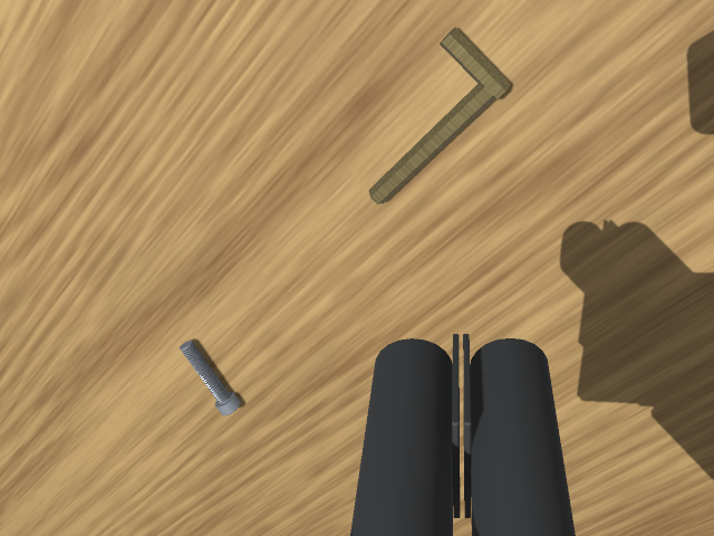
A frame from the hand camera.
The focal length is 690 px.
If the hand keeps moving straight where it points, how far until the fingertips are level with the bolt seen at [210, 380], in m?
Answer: 0.128
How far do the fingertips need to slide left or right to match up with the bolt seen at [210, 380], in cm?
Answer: left 10.4
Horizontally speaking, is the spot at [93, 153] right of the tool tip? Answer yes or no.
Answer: No
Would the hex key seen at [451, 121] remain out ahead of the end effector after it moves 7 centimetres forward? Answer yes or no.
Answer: Yes
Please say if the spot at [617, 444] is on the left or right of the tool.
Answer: right
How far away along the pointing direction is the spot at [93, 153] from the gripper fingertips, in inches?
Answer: 5.6
